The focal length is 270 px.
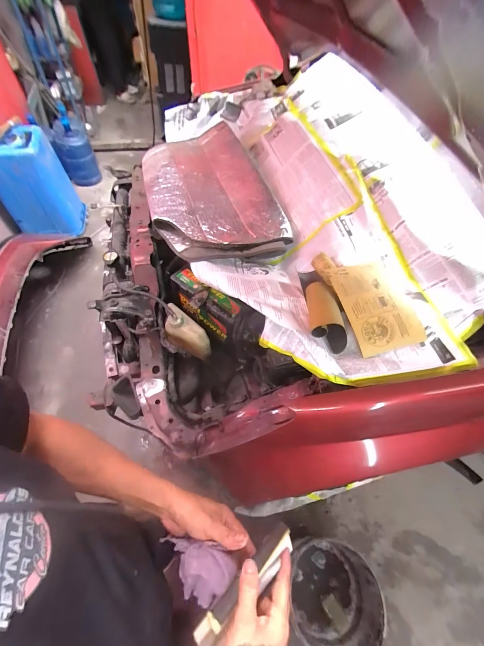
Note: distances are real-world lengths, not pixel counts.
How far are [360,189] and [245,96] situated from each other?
90.2 cm

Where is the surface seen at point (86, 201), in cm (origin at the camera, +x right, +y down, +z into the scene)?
(-135.1, -105.9, 235.5)

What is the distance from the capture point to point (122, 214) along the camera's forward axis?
901mm

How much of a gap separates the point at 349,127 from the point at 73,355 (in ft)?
5.667

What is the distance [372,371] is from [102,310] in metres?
0.699

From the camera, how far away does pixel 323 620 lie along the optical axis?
0.906m

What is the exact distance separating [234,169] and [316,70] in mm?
839

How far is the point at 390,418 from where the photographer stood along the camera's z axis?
0.501 meters

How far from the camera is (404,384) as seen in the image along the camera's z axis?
1.648 ft

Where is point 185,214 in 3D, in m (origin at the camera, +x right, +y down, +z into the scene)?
(-0.170, -0.325, 0.816)

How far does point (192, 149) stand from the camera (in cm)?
103.1

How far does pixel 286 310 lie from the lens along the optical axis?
0.623 metres

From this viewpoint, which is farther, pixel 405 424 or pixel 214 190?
pixel 214 190

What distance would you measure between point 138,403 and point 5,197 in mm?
1883

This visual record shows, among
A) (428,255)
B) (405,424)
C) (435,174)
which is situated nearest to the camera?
(405,424)

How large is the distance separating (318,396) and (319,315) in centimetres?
16.6

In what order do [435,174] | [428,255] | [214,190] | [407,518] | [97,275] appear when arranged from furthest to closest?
1. [97,275]
2. [407,518]
3. [214,190]
4. [435,174]
5. [428,255]

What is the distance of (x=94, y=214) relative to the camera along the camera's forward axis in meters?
2.235

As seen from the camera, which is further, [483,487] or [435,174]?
[483,487]

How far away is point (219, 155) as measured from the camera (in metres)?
0.964

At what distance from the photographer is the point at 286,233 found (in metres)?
0.796

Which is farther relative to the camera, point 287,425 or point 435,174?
point 435,174

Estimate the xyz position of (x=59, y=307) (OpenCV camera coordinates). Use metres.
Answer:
(-1.165, -0.099, 1.726)
